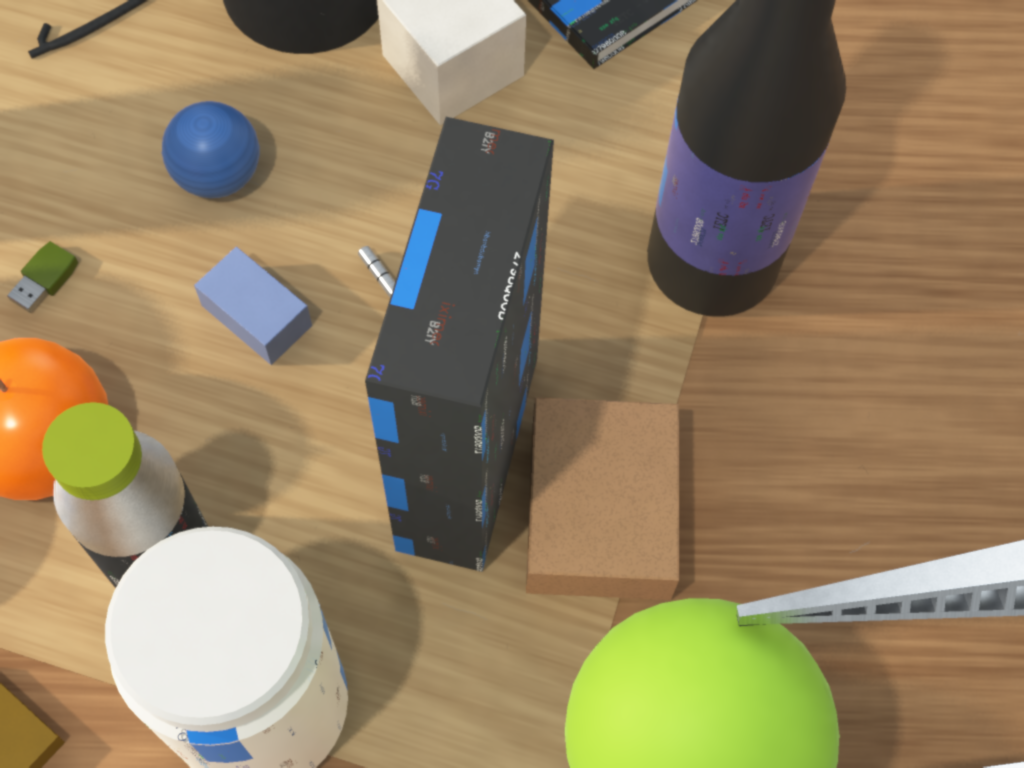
**Say the depth of the box seen at <604, 499>.**
24in

**Depth to point <734, 565>, please.**
25in

**How far away does the block seen at <253, 305> sit from the point where this was shot?**
26in

**Could you estimate how far the ball seen at <210, 149> is from the camera?**
26in

**From this vantage point, how far off is point <253, 748>?**
20in

